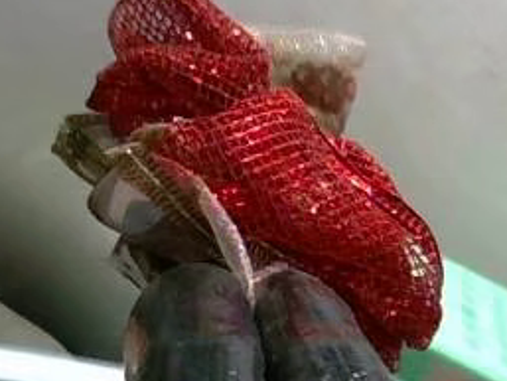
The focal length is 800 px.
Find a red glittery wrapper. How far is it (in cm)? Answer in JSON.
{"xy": [310, 202], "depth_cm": 10.8}
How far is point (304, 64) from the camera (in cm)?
13.6
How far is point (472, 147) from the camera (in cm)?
102.2
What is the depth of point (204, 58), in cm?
12.3
